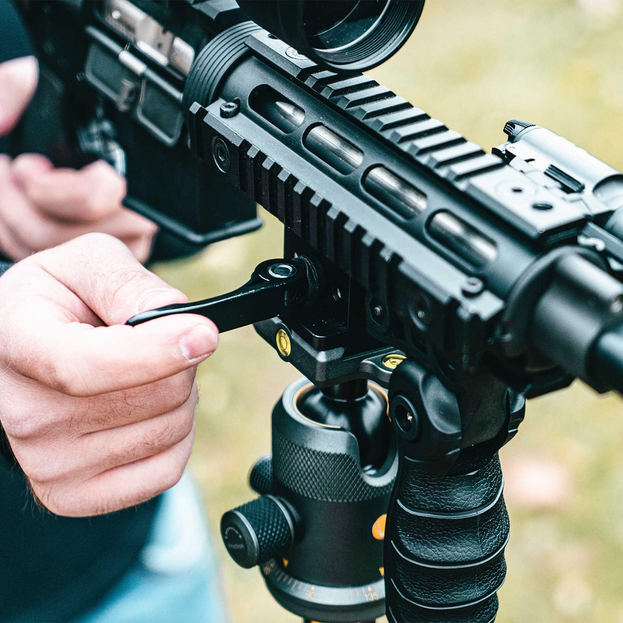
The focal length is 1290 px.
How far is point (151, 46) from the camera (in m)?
0.546
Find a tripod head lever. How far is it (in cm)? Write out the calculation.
Position in the image: (253, 296)
Endpoints: (127, 324), (320, 279)
Span in pixels = sqrt((320 - 127)^2 + (324 - 279)^2) = 198 px
Real span: about 6.8 cm
Depth = focal length * real span / span in pixels = 1290 * 6.8 / 198 = 44.3 cm
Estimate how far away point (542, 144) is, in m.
0.450
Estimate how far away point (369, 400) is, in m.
0.499
